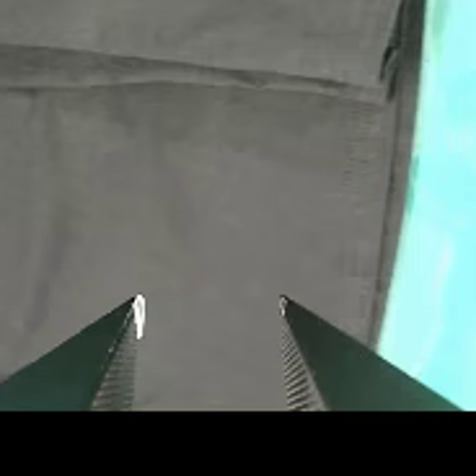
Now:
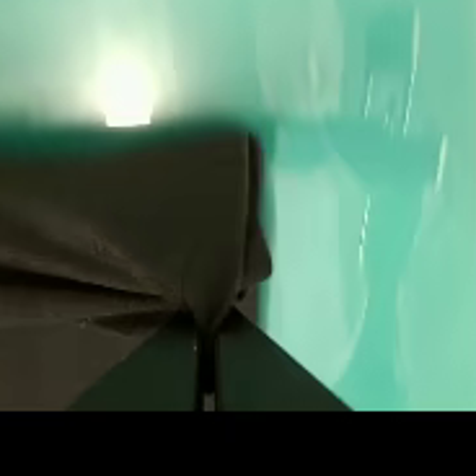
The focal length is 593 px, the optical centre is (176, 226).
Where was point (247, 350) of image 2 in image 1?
on the gripper
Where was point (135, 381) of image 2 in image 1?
on the gripper
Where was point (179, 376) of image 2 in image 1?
on the gripper
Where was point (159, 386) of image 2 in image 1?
on the gripper
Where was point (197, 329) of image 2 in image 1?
on the gripper
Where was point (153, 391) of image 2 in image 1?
on the gripper
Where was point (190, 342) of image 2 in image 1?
on the gripper
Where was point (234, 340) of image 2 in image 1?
on the gripper
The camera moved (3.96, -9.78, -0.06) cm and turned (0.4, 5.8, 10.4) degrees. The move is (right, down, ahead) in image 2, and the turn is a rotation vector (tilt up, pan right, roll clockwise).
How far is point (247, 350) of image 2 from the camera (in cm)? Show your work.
In image 1: it moves with the camera, so can't triangulate
Estimated depth ≈ 13.1 cm
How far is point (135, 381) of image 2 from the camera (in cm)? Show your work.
In image 1: it moves with the camera, so can't triangulate
Estimated depth ≈ 11.5 cm
